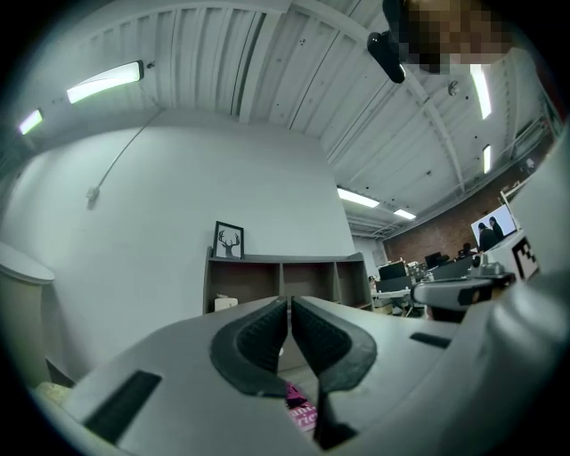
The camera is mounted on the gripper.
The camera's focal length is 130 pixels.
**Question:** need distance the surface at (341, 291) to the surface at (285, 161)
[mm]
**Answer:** 1130 millimeters or so.

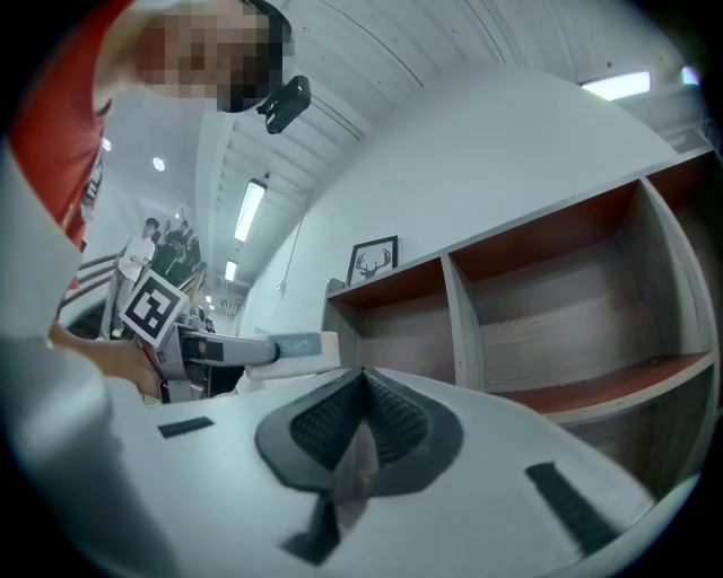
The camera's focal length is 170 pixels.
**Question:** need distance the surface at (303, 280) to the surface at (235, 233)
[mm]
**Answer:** 1855 millimeters or so.

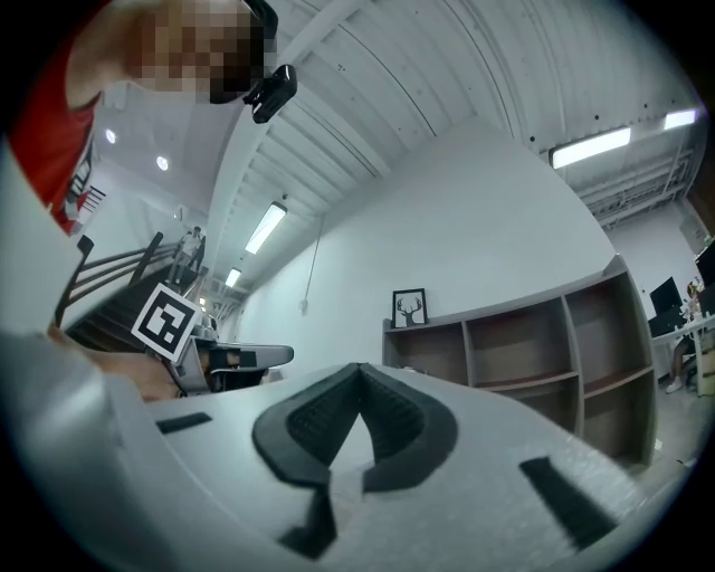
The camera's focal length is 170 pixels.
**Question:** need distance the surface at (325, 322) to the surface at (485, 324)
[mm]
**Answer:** 1002 millimeters or so.

